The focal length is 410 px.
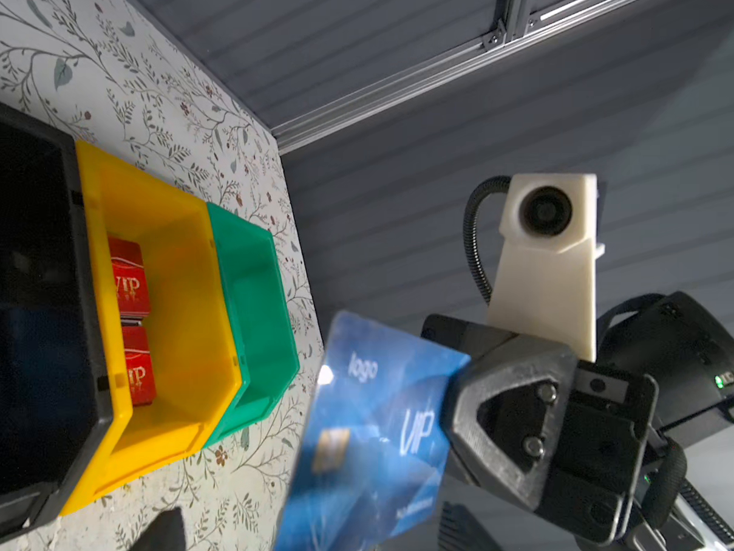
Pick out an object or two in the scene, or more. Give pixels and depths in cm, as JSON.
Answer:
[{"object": "blue VIP card", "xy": [363, 449], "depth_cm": 9.5}]

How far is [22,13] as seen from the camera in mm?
278

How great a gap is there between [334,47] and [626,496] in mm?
665

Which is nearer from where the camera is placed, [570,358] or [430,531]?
[570,358]

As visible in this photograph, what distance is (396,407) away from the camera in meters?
0.11

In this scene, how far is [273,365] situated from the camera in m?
0.41

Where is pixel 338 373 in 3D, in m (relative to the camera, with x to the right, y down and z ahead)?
(-0.006, 0.019, 0.084)

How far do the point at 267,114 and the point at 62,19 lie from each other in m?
0.47

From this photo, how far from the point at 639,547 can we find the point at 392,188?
63.2cm

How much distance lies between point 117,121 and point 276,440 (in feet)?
1.20

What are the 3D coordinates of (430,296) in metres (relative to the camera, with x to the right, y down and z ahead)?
(0.108, 0.038, 0.769)

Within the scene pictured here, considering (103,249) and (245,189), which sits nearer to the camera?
(103,249)

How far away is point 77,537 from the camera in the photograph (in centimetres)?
21.7

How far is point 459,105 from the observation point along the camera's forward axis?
0.79 metres

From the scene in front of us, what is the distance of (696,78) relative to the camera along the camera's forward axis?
0.72m

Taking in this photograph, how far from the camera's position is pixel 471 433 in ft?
0.46

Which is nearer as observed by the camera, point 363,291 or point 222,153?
point 222,153

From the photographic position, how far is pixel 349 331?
0.09 metres
